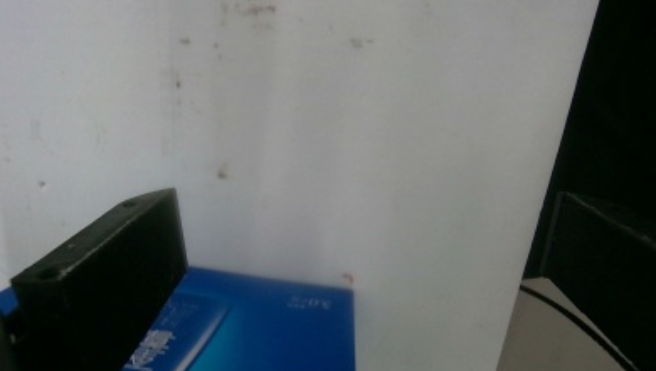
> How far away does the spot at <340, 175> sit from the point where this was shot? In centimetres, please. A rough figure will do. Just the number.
29
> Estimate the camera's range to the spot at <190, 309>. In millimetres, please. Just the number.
254
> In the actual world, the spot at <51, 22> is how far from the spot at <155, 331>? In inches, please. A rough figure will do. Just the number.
9
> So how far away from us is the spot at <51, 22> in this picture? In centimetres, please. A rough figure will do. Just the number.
27
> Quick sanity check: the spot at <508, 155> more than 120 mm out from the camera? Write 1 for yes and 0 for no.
1
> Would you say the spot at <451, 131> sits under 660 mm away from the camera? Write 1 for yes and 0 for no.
1
